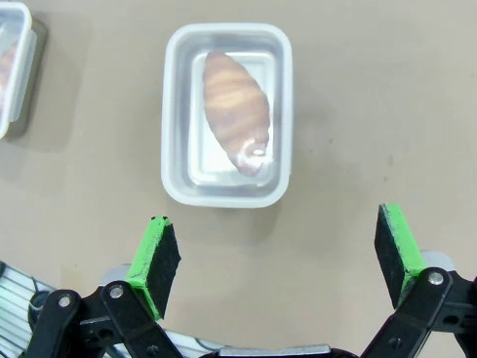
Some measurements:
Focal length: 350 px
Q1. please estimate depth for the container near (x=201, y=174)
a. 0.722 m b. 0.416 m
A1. b

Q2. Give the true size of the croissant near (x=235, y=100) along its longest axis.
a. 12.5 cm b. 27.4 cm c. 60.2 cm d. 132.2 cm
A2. a

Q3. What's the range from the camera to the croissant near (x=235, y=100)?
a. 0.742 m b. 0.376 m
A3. b

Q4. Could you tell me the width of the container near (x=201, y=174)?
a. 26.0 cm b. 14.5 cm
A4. b

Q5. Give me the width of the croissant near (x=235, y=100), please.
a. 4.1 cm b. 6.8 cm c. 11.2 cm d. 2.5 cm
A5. b

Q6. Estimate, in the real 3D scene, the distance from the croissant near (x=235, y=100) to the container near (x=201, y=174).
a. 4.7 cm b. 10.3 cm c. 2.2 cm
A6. b

